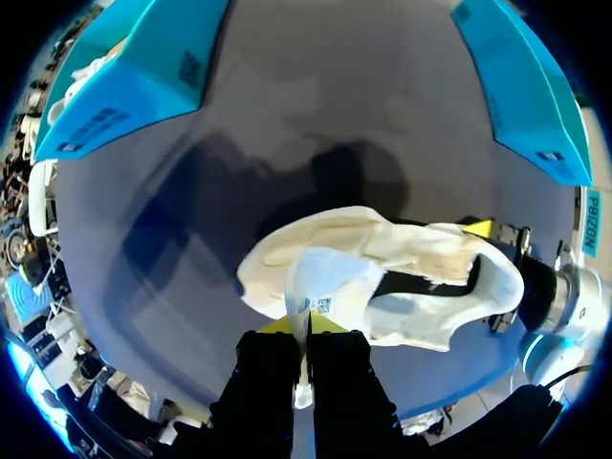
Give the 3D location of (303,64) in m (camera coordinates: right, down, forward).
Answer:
(-0.001, -0.195, 0.172)

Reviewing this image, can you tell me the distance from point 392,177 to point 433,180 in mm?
56

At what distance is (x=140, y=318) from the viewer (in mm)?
257

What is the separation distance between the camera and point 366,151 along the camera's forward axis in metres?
0.193

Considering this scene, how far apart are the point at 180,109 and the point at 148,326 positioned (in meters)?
0.356

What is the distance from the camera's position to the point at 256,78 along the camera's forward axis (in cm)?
17.7

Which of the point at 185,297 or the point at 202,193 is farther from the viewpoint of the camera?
the point at 185,297

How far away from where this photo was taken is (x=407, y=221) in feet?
0.679

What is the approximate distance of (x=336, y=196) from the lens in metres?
0.205

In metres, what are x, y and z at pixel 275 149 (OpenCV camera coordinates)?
(-0.030, -0.088, 0.196)

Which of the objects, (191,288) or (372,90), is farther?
(191,288)

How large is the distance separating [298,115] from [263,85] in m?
0.058

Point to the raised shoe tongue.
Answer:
[325,277]

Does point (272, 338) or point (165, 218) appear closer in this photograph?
point (272, 338)

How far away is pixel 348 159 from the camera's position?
196 millimetres

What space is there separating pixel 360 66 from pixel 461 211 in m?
0.219

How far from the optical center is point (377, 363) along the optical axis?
0.830ft

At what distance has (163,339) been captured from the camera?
263 mm
